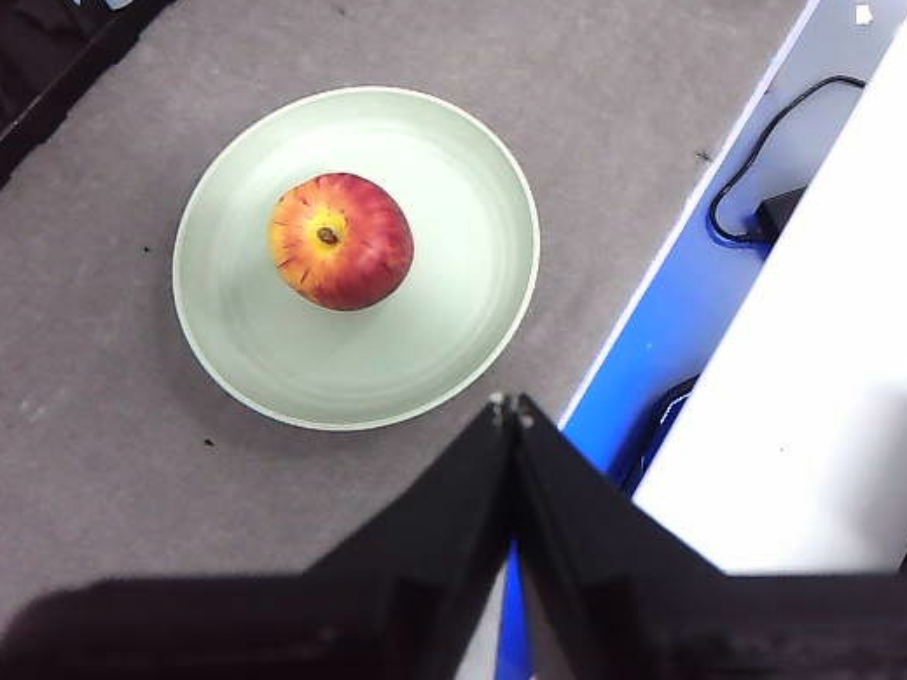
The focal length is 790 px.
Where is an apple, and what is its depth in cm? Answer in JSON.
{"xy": [341, 238], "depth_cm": 38.9}
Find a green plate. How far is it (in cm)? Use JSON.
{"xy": [306, 364], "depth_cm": 43.2}
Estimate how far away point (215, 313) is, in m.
0.435
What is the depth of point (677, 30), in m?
0.499
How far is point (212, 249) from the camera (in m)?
0.448
